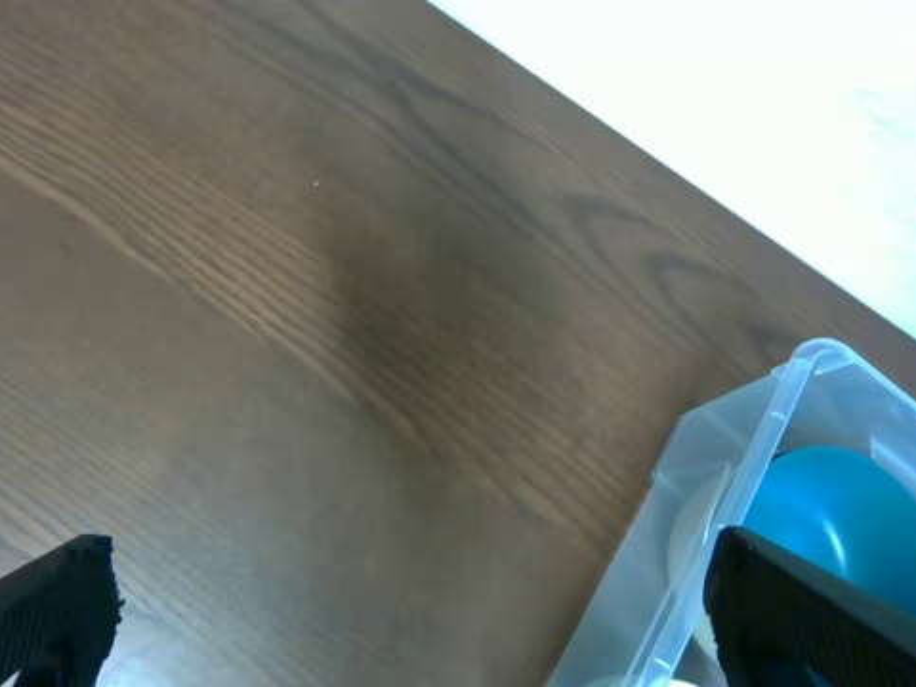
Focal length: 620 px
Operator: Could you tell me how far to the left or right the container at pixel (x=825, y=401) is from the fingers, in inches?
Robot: right 11.1 inches
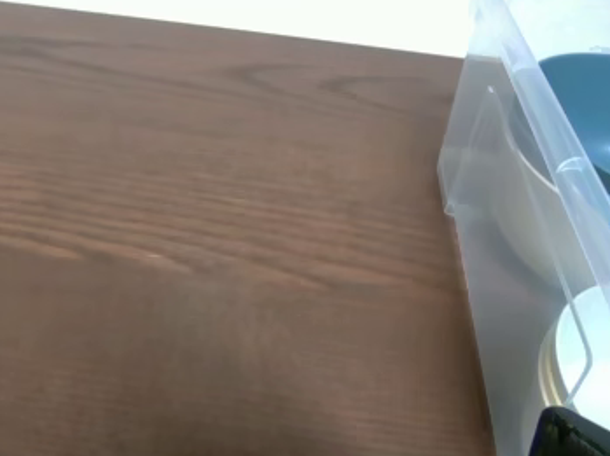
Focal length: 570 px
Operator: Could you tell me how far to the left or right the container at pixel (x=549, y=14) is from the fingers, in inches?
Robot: right 7.6 inches
